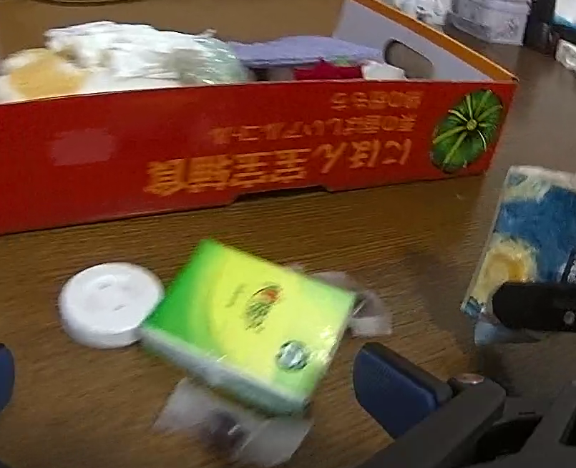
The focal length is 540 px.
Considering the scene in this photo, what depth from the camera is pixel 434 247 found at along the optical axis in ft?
0.929

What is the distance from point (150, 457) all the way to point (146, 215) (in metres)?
0.137

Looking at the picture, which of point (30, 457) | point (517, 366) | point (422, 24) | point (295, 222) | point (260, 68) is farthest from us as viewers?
point (422, 24)

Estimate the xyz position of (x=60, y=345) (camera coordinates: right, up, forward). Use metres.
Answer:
(-0.088, -0.045, 0.193)

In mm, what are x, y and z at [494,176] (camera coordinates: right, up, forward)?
(150, 39, 363)

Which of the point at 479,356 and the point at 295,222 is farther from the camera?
the point at 295,222

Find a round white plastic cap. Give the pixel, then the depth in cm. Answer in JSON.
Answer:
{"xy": [109, 301], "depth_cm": 20.3}

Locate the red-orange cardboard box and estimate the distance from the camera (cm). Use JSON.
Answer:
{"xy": [230, 158], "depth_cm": 26.3}

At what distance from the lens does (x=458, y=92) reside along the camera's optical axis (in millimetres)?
301

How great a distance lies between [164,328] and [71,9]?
0.322 m

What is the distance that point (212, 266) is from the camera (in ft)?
0.670

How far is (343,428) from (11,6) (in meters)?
0.386

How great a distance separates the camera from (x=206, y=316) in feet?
0.620

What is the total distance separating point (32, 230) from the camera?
0.800 feet

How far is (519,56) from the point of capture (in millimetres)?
689

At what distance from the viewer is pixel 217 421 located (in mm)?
169

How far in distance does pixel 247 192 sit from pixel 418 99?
0.111 m

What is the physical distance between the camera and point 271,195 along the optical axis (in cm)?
29.8

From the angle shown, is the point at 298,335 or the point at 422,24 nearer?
the point at 298,335
